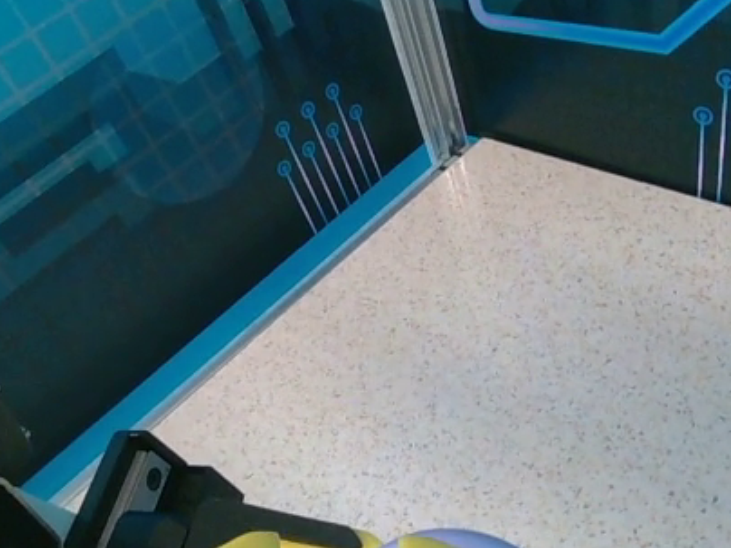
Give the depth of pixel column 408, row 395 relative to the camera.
Along the camera's viewing axis, pixel column 408, row 395 is 62.0 centimetres out.
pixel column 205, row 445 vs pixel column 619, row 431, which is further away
Looking at pixel column 205, row 445 and pixel column 619, row 431, the one further back is pixel column 205, row 445.
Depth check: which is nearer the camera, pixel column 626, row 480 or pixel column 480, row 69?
Comparing pixel column 626, row 480 and pixel column 480, row 69, the smaller distance from the camera belongs to pixel column 626, row 480.
